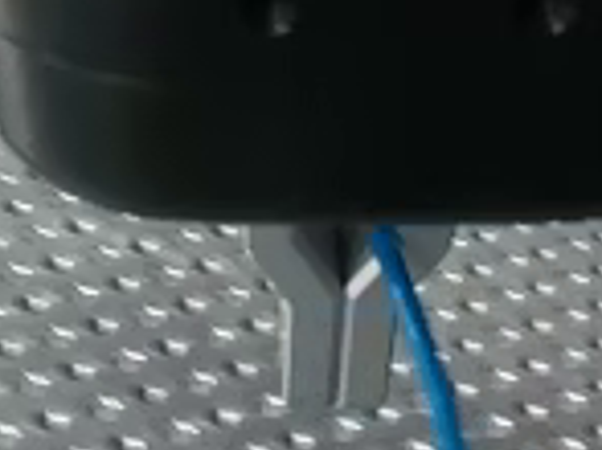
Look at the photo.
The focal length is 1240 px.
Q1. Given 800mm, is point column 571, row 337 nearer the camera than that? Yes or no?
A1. yes

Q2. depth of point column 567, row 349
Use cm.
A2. 37.9cm

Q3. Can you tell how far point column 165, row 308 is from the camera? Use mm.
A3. 352mm

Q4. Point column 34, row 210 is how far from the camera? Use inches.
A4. 14.8in

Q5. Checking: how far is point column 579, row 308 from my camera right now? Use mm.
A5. 397mm

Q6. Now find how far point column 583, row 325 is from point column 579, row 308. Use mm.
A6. 9mm

